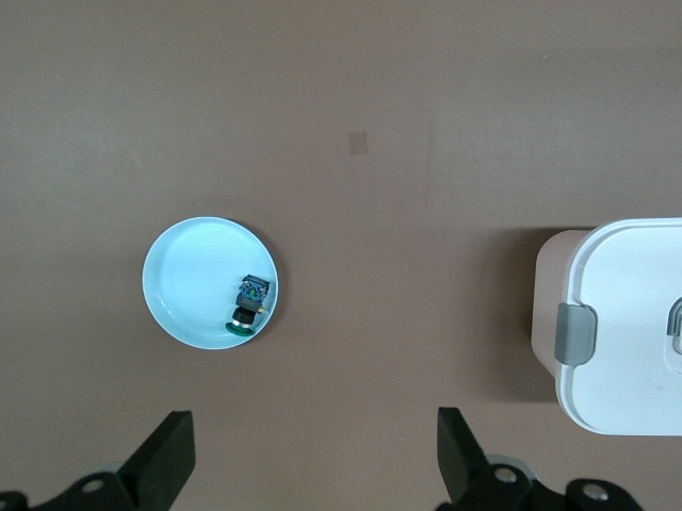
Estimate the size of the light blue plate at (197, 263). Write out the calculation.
Real size ≈ 18.4 cm
Edge pixels: (143, 283), (277, 283)
Size in the image = 277 - 143 = 134 px
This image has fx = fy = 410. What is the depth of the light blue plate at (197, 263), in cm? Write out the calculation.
Depth = focal length * real size / size in the image = 410 * 18.4 / 134 = 56.3 cm
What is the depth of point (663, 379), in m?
0.429
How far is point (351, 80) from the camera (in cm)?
53.4
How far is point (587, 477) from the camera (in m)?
0.618
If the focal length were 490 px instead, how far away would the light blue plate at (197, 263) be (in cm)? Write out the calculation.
Depth = focal length * real size / size in the image = 490 * 18.4 / 134 = 67.3 cm
